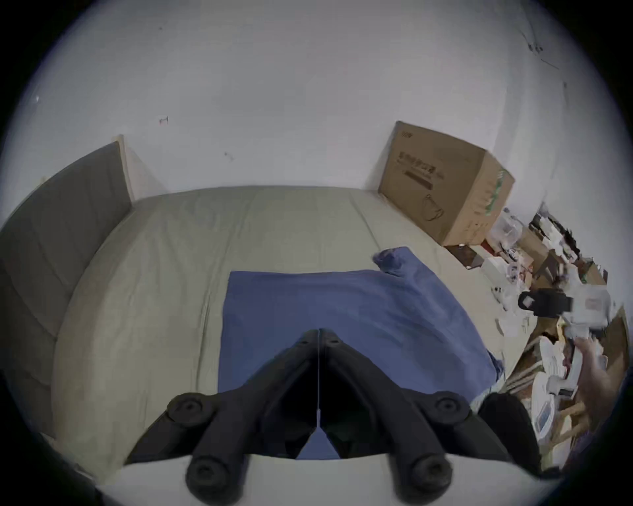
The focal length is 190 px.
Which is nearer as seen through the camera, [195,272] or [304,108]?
[195,272]

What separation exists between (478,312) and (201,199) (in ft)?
3.941

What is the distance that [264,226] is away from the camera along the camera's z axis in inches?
24.70

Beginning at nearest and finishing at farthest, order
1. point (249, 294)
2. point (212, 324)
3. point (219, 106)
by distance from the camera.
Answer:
point (212, 324)
point (249, 294)
point (219, 106)

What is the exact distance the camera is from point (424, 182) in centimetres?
81.5

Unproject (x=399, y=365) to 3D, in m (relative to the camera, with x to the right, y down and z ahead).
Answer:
(0.174, 0.235, 0.324)

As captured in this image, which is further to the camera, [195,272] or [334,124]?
[334,124]

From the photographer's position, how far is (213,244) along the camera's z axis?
51.7 cm

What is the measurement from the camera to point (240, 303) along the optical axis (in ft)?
1.260

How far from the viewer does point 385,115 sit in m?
0.848

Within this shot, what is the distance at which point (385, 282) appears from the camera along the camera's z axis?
51.1cm

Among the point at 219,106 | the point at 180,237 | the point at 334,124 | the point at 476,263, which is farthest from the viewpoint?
the point at 334,124

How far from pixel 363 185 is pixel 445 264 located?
2.379 ft

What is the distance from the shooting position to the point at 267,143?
0.802 metres

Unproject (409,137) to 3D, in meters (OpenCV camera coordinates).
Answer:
(0.523, -0.655, 0.844)

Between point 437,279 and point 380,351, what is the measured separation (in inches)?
14.54

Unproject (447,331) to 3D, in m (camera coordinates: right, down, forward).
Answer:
(0.355, 0.212, 0.400)

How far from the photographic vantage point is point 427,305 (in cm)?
46.5

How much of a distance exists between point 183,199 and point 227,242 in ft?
1.503

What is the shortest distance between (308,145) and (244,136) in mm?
327

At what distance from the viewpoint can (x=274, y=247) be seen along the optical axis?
1.809 feet

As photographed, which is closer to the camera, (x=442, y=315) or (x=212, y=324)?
(x=212, y=324)

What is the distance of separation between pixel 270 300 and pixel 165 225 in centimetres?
52.7
